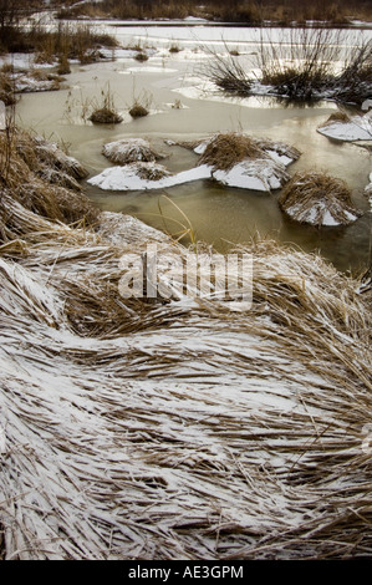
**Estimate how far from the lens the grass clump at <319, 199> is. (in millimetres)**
4119 mm

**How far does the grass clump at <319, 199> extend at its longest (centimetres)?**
60.0 cm

